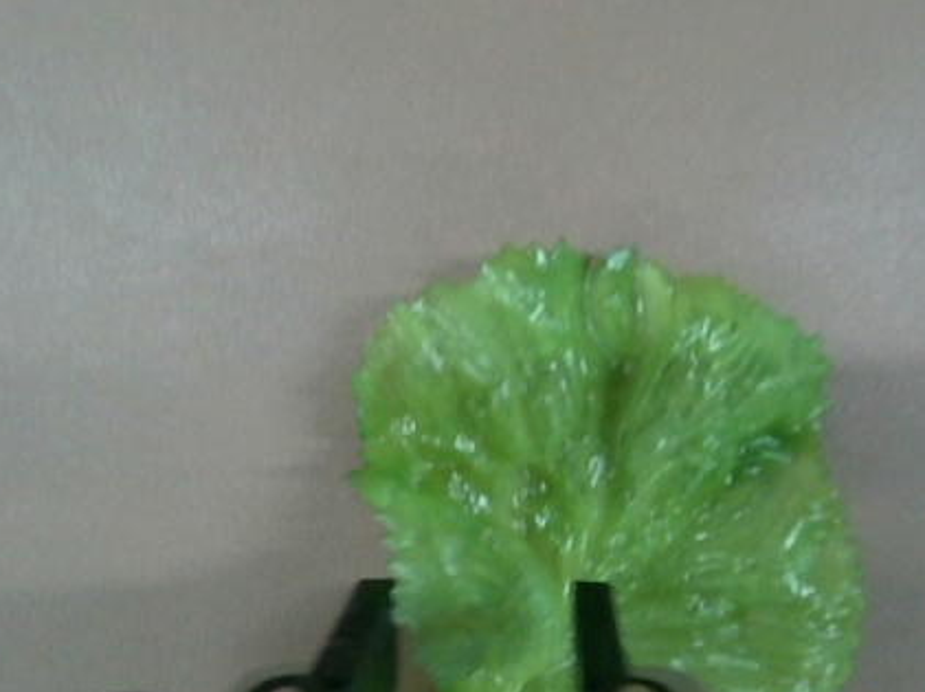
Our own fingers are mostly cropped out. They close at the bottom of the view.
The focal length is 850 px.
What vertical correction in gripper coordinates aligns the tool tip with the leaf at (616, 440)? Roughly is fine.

The gripper should go 4 centimeters up.

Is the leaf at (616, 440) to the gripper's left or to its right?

My answer: right.

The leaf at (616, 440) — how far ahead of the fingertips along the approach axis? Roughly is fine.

That'd be 2 centimeters.

